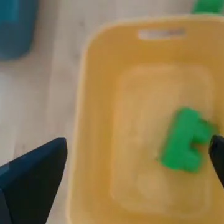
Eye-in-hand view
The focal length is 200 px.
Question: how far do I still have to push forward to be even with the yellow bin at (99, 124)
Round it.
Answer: Roughly 10 centimetres.

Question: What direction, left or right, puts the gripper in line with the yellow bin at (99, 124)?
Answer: Left.

